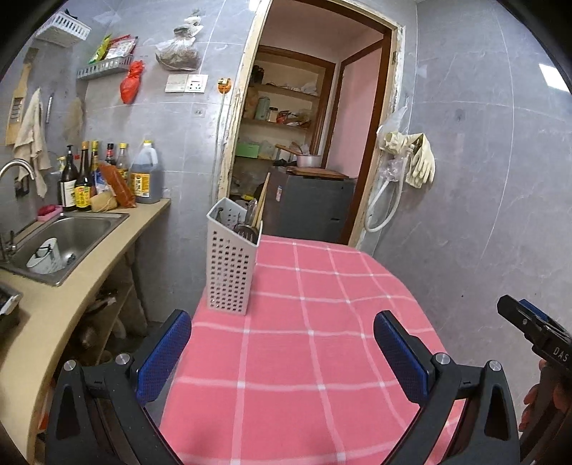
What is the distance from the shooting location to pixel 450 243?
670mm

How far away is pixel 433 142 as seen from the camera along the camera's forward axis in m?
0.724

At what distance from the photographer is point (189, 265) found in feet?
3.286

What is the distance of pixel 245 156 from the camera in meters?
1.847

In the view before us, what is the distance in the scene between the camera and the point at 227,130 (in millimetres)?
777

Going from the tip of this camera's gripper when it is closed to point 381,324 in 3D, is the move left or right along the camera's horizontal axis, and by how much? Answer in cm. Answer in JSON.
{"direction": "right", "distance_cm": 5.0}

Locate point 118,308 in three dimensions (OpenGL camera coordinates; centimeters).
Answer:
(-65.7, -23.7, -68.2)

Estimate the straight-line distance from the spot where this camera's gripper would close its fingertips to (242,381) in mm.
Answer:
176

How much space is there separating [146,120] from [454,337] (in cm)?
147.8

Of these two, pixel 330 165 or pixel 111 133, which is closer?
pixel 111 133

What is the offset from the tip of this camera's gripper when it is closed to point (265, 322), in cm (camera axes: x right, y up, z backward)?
(-2.9, -8.8, -22.5)

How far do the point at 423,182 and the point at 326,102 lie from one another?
1.531 m

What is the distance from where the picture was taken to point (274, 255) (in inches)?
22.19

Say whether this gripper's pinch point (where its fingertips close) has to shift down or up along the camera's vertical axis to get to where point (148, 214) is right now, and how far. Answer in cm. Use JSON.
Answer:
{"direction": "up", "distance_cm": 15.6}

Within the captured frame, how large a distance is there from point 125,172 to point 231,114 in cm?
49.8

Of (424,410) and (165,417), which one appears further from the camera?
(165,417)

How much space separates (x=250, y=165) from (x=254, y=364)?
78.76 inches

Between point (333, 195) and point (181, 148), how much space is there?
986 mm

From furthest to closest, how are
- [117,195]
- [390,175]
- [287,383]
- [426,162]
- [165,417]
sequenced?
[390,175] > [426,162] > [117,195] > [287,383] > [165,417]

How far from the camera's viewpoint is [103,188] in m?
0.601

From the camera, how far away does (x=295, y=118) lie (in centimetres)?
192.4

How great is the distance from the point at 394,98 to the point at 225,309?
117.2 centimetres

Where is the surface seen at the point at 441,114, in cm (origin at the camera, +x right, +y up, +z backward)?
(70.6, 59.9, -64.4)

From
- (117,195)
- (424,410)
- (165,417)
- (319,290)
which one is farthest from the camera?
(117,195)

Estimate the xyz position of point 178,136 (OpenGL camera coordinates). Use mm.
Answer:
(-419, 455, -733)

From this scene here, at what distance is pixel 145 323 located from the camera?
1.002 metres
